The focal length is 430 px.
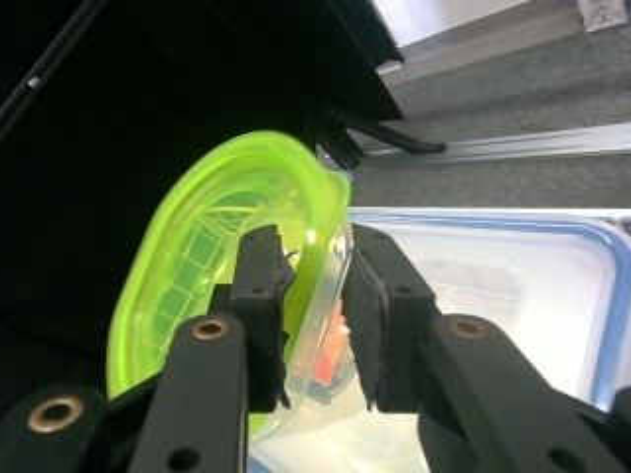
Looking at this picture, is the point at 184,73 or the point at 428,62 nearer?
the point at 184,73

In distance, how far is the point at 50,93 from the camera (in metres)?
0.981

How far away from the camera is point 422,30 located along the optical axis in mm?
1722

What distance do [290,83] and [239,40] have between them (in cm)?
18.7

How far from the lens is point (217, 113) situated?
132.4 centimetres

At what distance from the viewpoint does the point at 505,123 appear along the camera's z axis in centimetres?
142.2

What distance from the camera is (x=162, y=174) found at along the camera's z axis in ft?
3.977

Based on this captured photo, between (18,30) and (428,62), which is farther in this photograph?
(428,62)

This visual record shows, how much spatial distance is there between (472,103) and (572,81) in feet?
0.972

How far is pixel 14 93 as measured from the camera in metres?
0.908

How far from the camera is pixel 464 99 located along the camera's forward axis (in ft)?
5.186

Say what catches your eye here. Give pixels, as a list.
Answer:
- bowl (196, 259)

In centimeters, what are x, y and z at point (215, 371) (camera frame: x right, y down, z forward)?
(-1.5, 2.0, 6.3)

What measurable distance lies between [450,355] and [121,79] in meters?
1.234

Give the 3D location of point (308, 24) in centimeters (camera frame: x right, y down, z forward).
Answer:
(-1.8, -51.3, 103.7)

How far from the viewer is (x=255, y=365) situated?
8.1cm

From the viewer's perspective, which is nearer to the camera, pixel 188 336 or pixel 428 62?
pixel 188 336

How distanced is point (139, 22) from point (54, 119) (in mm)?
341
